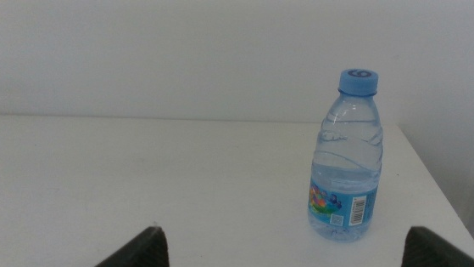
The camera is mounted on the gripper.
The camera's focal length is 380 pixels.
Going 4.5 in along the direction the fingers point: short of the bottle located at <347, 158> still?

Yes

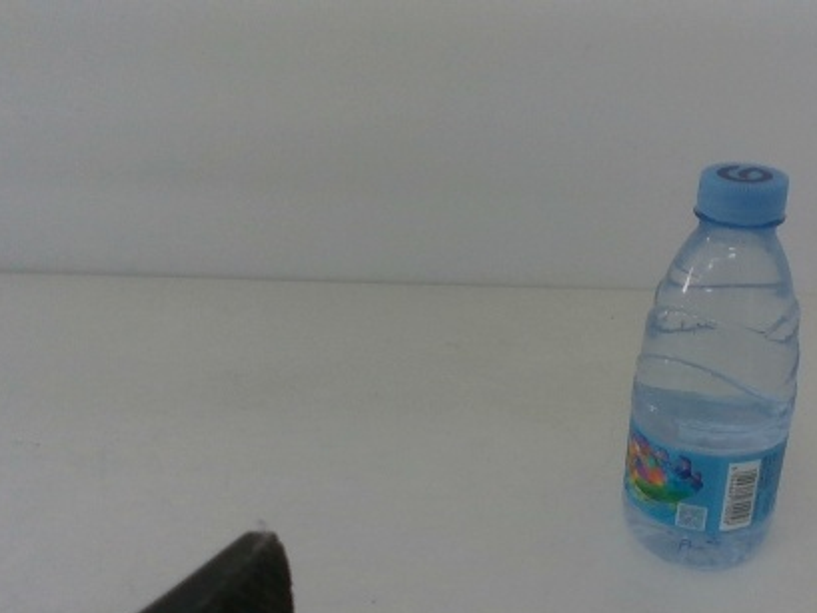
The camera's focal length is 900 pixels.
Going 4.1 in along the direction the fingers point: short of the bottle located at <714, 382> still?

Yes

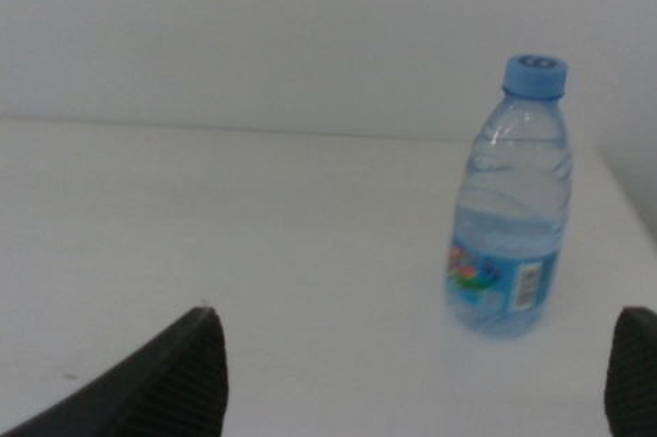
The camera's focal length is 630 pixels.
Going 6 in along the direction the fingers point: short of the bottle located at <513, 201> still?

Yes

